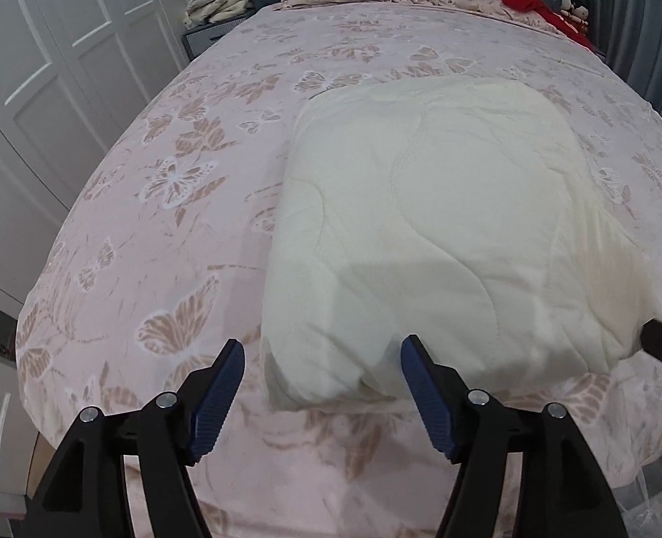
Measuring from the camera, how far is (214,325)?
23.2cm

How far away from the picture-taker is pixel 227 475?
0.554ft

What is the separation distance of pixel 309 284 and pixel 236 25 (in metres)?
1.798

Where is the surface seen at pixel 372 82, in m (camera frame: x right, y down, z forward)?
(0.075, -0.323, 0.427)

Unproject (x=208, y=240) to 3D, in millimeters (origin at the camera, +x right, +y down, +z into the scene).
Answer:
(-127, -29, 282)

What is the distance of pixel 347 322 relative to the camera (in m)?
0.135

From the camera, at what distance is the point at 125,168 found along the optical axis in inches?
14.94

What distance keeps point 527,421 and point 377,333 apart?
0.079m

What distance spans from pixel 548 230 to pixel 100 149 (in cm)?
140.3

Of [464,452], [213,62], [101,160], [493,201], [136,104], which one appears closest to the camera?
[464,452]

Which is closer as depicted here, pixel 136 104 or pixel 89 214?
pixel 89 214

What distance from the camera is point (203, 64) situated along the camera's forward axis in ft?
1.974

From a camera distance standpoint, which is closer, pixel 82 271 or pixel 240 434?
pixel 240 434

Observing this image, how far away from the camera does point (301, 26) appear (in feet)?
2.279

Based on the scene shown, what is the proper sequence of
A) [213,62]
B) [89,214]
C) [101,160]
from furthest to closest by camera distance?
[101,160], [213,62], [89,214]

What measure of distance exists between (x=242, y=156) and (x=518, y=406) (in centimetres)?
40.4

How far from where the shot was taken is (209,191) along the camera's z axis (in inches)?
12.63

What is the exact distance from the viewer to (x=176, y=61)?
1225 mm

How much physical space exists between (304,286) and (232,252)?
15.3 cm

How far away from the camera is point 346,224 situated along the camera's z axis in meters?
0.153

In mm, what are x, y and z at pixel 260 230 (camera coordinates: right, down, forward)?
(-70, -38, 282)

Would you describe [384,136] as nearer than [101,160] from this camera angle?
Yes

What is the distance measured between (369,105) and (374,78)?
1.023 feet
